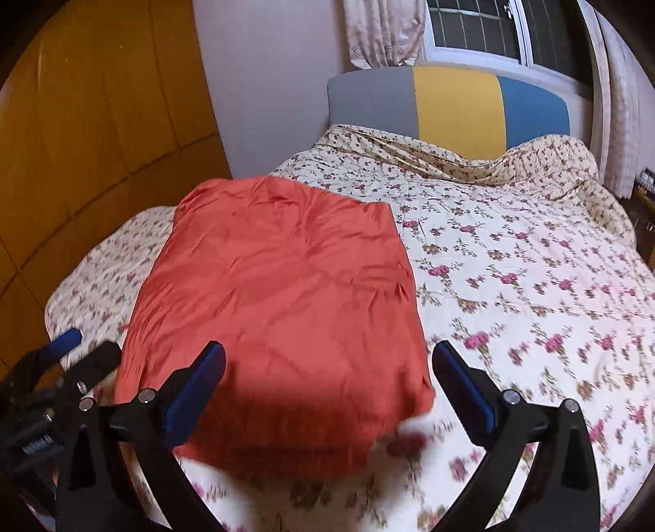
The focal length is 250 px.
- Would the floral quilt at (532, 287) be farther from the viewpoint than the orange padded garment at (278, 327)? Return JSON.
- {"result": true}
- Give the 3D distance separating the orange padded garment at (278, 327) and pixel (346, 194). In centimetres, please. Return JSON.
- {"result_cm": 55.0}
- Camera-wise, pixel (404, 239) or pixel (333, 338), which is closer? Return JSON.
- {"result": "pixel (333, 338)"}
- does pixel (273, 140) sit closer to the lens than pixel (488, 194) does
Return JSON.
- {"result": false}
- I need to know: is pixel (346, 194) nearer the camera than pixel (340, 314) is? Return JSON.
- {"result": false}
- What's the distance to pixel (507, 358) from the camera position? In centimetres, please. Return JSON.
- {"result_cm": 18.6}
